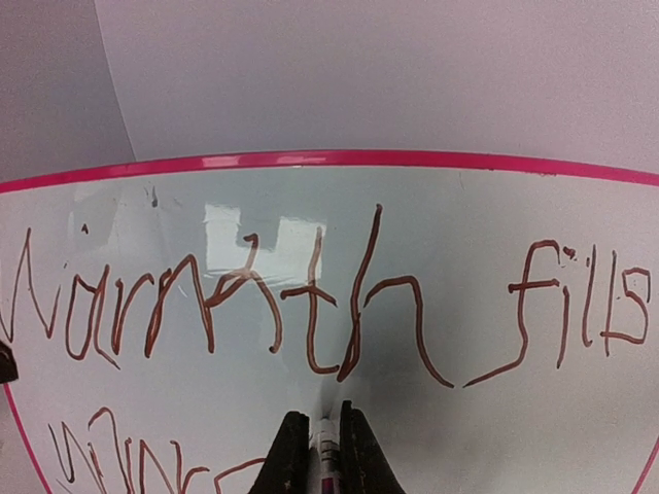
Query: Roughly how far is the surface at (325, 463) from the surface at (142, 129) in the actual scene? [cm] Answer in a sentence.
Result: A string stretched from the surface at (325, 463) to the surface at (142, 129) would measure 69 centimetres.
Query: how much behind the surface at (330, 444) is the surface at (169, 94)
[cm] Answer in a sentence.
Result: The surface at (169, 94) sits deeper in the scene than the surface at (330, 444), by 44 centimetres.
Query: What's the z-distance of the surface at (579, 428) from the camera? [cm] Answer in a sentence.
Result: The surface at (579, 428) is at a depth of 12 centimetres.
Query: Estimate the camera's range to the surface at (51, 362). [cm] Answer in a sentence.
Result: From the viewpoint of this photo, the surface at (51, 362) is 15 centimetres away.
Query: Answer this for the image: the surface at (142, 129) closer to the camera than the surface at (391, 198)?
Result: No
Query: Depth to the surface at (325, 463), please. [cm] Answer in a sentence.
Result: The camera sees the surface at (325, 463) at a depth of 7 centimetres.
